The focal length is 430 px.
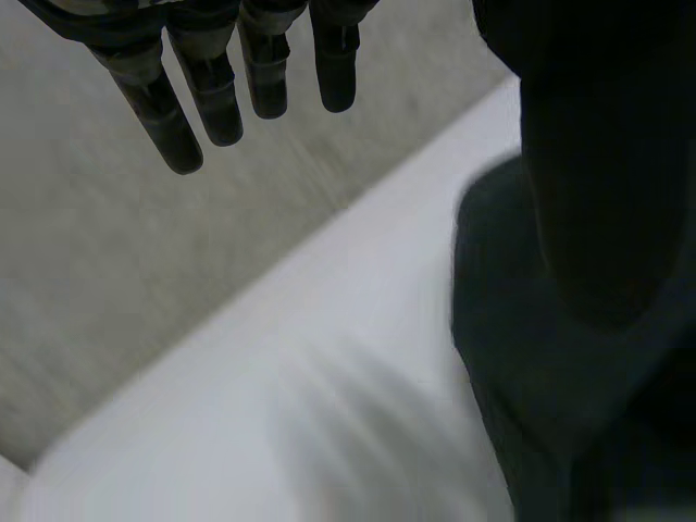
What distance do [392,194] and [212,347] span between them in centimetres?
33.5

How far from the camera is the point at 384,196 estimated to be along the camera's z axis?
0.653 metres

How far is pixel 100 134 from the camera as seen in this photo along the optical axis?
0.533m

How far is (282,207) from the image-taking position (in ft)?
2.155

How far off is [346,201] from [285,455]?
0.450 metres

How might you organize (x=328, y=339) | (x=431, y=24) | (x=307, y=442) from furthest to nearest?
(x=431, y=24), (x=328, y=339), (x=307, y=442)

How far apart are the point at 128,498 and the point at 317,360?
214mm

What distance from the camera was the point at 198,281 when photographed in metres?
0.621

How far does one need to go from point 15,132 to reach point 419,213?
1.606ft

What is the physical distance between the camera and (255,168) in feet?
2.061

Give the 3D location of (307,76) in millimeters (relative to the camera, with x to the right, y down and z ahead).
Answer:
(-63, -282, 637)

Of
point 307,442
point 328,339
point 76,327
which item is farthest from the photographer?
point 76,327

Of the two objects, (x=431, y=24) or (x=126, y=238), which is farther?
(x=431, y=24)

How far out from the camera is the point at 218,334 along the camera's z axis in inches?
22.77

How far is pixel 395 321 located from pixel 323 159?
1.187 feet

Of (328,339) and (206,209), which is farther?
(206,209)

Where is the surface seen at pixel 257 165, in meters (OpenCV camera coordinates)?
(-0.135, -0.146, 0.629)

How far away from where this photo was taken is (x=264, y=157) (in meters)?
0.631

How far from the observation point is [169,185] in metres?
0.580

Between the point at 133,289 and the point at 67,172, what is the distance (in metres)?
0.169

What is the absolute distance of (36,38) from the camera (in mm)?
489

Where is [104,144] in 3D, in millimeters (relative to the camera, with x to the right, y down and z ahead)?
(-310, -153, 538)

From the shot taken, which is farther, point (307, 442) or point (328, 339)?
point (328, 339)
